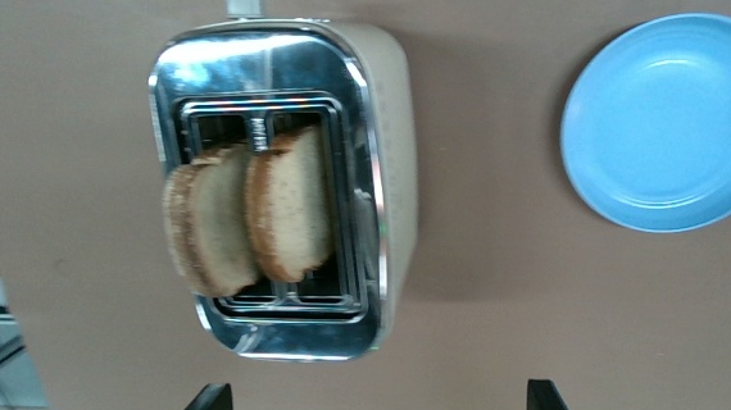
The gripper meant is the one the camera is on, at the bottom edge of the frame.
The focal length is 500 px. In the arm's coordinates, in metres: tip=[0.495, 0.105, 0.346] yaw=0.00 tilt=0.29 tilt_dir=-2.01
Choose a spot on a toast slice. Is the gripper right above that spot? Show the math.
Toast slice: pixel (203, 197)
Where the gripper would land: (448, 143)
Offset right in the picture: about -0.140 m
Offset up in the picture: about 0.013 m, ignoring height (the point only appears below the landing spot because of the viewpoint)
Picture right, in the arm's axes = (cos(yaw), sin(yaw)) = (cos(0.00), sin(0.00)) = (1.000, 0.000)
Picture up, in the arm's axes = (-sin(yaw), cos(yaw)) = (0.000, 1.000)
Move = offset right * picture right + offset up * picture up = -0.140 * (1.000, 0.000) + 0.013 * (0.000, 1.000) = (-0.140, 0.013) m
Target = tip + move = (0.495, 0.105) + (-0.140, 0.013) = (0.355, 0.118) m
Length of the move = sqrt((-0.140)^2 + 0.013^2) = 0.141 m
Lined up (within 0.02 m)? 0.141 >= 0.02, so no
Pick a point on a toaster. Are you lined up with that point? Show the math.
Toaster: pixel (249, 77)
Where the gripper would land: (448, 143)
Offset right in the picture: about -0.113 m
Offset up in the picture: about 0.083 m
Picture right, in the arm's axes = (cos(yaw), sin(yaw)) = (cos(0.00), sin(0.00)) = (1.000, 0.000)
Picture up, in the arm's axes = (-sin(yaw), cos(yaw)) = (0.000, 1.000)
Move = offset right * picture right + offset up * picture up = -0.113 * (1.000, 0.000) + 0.083 * (0.000, 1.000) = (-0.113, 0.083) m
Target = tip + move = (0.495, 0.105) + (-0.113, 0.083) = (0.382, 0.188) m
Length of the move = sqrt((-0.113)^2 + 0.083^2) = 0.140 m
Lined up (within 0.02 m)? 0.140 >= 0.02, so no
